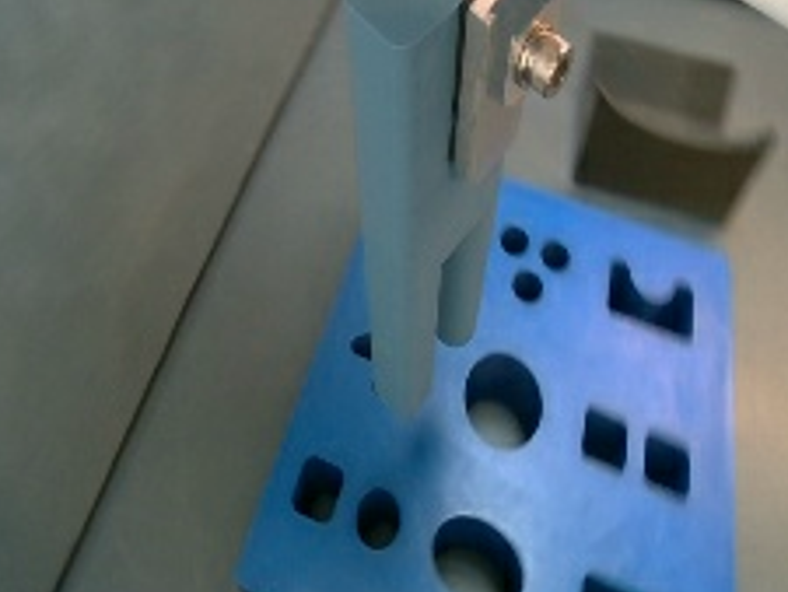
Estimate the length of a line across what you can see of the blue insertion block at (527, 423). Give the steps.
Real size ≈ 23.8 cm
Opposite edges: (292, 423), (730, 423)
Apparent size = 730 − 292 = 438 px
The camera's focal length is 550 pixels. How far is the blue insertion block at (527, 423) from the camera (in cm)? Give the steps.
Depth = focal length × real size / apparent size = 550 × 23.8 / 438 = 29.9 cm
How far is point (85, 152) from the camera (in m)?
0.340
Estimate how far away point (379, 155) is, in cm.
13.6
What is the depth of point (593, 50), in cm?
46.9
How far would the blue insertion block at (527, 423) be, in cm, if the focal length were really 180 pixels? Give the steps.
Depth = focal length × real size / apparent size = 180 × 23.8 / 438 = 9.8 cm
